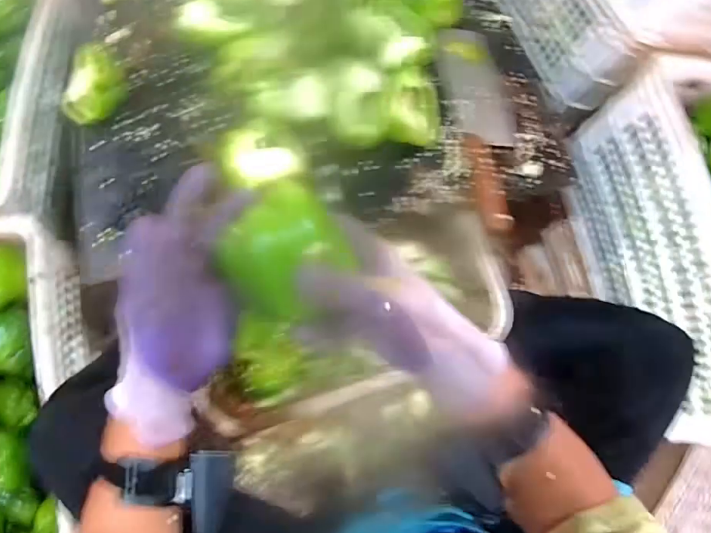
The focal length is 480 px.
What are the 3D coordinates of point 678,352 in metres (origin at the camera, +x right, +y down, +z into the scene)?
(0.364, 0.095, 0.438)

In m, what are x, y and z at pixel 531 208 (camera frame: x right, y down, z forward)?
(0.307, -0.100, 0.786)

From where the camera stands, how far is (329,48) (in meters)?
0.502

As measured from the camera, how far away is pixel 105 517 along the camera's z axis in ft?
0.836

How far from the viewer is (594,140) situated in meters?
0.619

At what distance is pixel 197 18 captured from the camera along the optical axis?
50.2 cm

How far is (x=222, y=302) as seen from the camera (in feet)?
1.085

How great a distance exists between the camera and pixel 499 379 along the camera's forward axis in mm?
289

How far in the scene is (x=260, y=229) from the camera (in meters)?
0.292

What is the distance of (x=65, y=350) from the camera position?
512mm

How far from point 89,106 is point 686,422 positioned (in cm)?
83.8

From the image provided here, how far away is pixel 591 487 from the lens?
27.9 centimetres

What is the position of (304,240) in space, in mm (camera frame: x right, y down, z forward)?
(-31, -16, 289)

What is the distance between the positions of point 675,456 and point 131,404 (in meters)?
1.128
